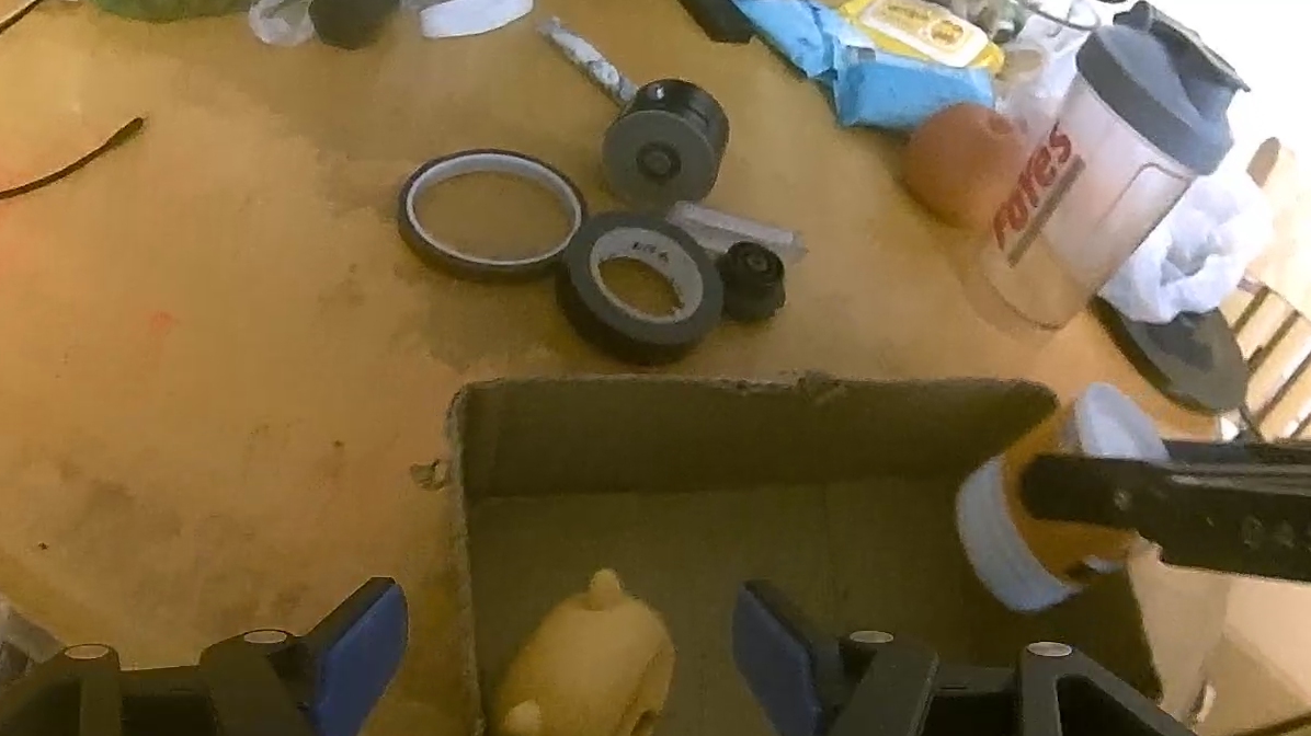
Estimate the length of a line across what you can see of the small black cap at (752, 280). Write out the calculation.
Physical size ≈ 4.0 cm
Edges: (746, 239), (759, 322)
Apparent size = √((759 - 746)² + (322 - 239)²) = 84 px
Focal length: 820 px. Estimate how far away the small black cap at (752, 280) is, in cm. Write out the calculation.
Distance = focal length × physical size / apparent size = 820 × 4.0 / 84 = 39.0 cm
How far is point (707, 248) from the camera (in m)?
0.39
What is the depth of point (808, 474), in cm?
31.7
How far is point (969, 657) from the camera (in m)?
0.29
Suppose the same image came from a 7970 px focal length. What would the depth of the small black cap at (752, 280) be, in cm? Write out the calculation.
Distance = focal length × physical size / apparent size = 7970 × 4.0 / 84 = 379.5 cm
